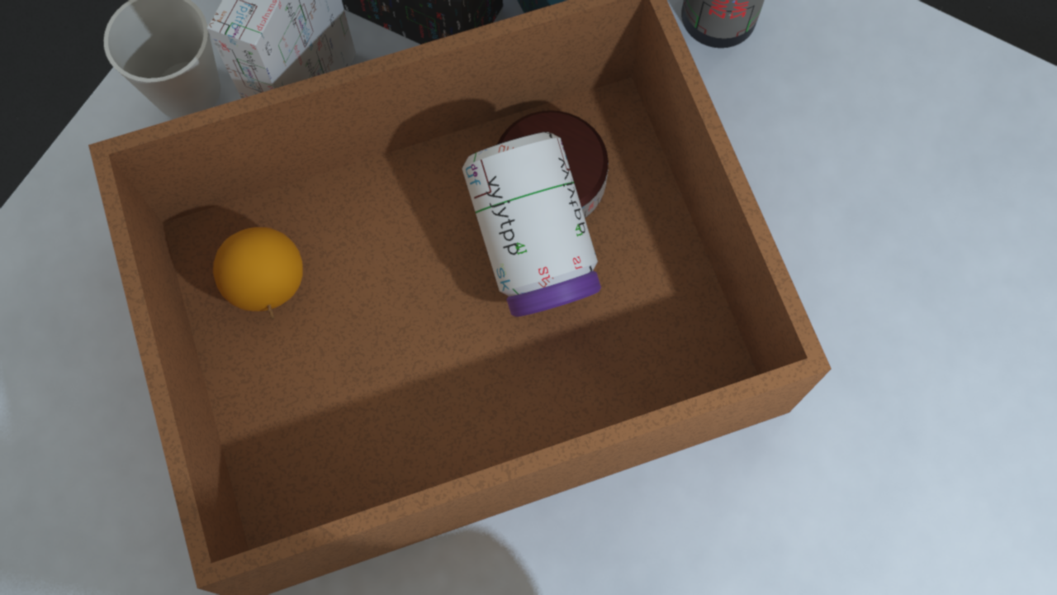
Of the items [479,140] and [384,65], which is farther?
[479,140]

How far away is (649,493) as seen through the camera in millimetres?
793

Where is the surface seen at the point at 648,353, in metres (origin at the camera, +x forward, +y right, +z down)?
(0.823, 0.087, 0.040)

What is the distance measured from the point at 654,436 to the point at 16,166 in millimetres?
1307

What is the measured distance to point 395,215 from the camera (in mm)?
858

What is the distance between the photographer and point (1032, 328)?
832mm

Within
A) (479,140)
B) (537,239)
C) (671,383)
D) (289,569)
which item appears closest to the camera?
(289,569)

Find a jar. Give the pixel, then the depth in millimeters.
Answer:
[533, 223], 752 millimeters

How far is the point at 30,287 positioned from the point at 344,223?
0.777 feet

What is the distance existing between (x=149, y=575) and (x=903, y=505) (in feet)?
1.713

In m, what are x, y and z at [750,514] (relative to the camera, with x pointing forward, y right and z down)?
(0.788, 0.154, 0.151)

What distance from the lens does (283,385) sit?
2.675 ft

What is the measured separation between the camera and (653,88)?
844 millimetres

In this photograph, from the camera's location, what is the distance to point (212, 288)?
2.752ft

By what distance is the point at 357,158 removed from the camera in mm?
865

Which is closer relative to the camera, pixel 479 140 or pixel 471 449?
pixel 471 449

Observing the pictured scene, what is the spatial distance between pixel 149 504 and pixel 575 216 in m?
0.357

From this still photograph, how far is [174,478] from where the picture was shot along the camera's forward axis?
67.7cm
